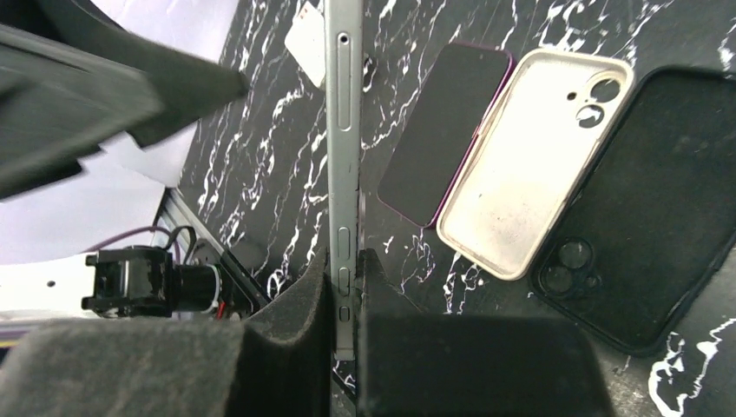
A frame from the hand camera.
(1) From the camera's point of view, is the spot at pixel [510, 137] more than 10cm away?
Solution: Yes.
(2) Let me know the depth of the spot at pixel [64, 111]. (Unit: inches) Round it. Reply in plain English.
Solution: From the viewpoint of this photo, the spot at pixel [64, 111] is 4in away.
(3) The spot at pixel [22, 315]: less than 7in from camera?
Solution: No.
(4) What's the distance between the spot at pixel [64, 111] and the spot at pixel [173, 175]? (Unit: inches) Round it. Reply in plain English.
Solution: From the spot at pixel [64, 111] to the spot at pixel [173, 175] it is 25in.
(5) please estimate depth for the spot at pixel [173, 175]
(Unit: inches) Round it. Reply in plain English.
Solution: The spot at pixel [173, 175] appears at a camera distance of 27in.
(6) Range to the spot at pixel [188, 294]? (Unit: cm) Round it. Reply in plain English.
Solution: In this image, the depth of the spot at pixel [188, 294] is roughly 46cm.
